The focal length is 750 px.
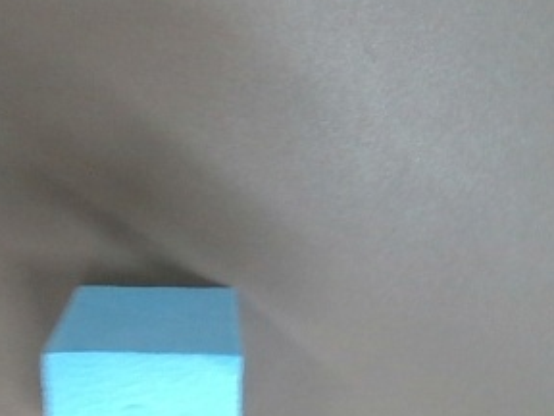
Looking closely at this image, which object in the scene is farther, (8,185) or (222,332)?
(8,185)

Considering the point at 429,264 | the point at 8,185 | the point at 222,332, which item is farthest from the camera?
the point at 429,264

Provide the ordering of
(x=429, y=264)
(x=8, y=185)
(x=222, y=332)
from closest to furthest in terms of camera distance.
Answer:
(x=222, y=332)
(x=8, y=185)
(x=429, y=264)

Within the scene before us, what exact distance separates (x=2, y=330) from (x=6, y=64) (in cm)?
10.0

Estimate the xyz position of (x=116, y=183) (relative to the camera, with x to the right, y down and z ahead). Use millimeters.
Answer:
(-58, -9, 263)

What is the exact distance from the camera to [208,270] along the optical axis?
0.273 metres

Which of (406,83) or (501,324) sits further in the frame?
(501,324)

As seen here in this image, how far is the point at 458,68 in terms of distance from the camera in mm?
264

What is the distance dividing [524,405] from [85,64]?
0.673 ft

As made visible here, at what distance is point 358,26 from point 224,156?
63 mm

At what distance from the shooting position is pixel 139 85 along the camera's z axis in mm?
255

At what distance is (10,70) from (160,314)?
0.099 m

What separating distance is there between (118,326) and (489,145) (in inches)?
5.55

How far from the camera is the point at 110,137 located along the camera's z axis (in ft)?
0.846

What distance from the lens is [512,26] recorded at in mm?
262

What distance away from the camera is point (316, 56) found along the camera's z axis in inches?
10.16

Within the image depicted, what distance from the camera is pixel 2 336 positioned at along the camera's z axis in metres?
0.272

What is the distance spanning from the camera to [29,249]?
26.5cm

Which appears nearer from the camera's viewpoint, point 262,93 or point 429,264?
point 262,93

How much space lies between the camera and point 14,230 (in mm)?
263

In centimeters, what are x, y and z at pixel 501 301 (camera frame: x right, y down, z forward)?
(8.0, 3.4, 28.6)

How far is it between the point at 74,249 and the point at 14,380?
2.34 inches

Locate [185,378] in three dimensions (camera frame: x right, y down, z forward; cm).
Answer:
(-2.8, 5.1, 22.2)
